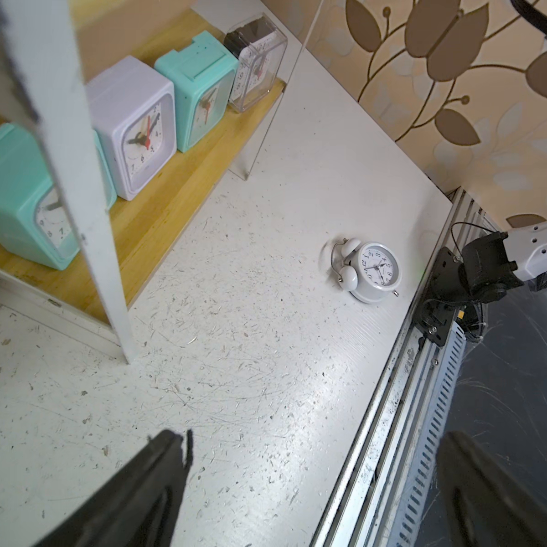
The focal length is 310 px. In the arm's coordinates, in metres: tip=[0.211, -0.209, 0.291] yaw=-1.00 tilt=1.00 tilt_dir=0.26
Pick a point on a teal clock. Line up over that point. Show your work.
Teal clock: pixel (2, 187)
Spot straight below the gripper: (197, 439)
Gap right in the picture: about -0.126 m
Gap up in the picture: about 0.096 m
Picture right, in the arm's axes = (cos(yaw), sin(yaw)) = (cos(-1.00), sin(-1.00)) = (0.540, -0.841)
Picture up, in the arm's axes = (-sin(yaw), cos(yaw)) = (0.841, 0.540)
Move = gap right * picture right + gap up * picture up = -0.126 * (0.540, -0.841) + 0.096 * (0.841, 0.540) = (0.013, 0.158) m
New position = tip + move = (0.211, -0.209) + (0.013, 0.158) = (0.224, -0.051) m
Length of the move = sqrt(0.013^2 + 0.158^2) = 0.159 m
Already lined up (within 0.02 m)? 0.159 >= 0.02, so no
